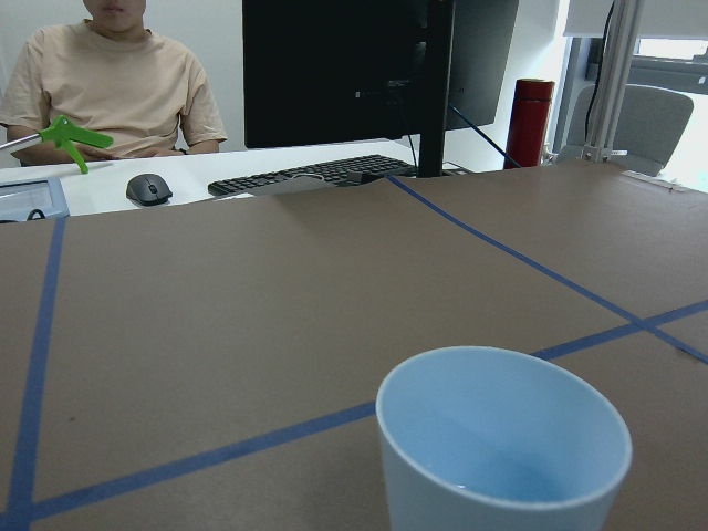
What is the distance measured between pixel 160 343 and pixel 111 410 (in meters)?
0.07

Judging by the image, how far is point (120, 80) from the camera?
1.37 m

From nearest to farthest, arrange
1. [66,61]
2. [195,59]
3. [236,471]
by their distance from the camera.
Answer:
[236,471] < [66,61] < [195,59]

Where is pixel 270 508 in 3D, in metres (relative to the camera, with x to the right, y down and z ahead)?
(-0.037, 0.109, 0.227)

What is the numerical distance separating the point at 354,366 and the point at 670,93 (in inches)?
77.71

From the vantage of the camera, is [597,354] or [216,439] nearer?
[216,439]

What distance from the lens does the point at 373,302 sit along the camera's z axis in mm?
400

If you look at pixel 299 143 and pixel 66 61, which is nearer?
pixel 299 143

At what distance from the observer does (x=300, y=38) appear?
68.9 cm

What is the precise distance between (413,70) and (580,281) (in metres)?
0.50

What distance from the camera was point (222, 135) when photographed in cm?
159.0

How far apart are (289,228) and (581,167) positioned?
0.52 meters

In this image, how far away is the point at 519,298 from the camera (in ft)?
1.36

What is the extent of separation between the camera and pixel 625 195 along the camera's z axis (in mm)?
690

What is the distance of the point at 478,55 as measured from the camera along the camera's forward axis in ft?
2.93

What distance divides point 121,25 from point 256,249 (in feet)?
3.90

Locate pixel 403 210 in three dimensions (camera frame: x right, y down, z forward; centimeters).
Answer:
(5.8, -6.2, 60.1)

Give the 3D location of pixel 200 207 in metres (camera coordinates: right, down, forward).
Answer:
(-0.178, -0.065, 0.593)

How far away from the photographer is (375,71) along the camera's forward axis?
2.542ft

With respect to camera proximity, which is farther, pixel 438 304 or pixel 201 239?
pixel 201 239

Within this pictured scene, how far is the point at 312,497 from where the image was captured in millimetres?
233

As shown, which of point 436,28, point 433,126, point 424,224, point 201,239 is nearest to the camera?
point 201,239

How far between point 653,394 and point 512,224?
0.29 m
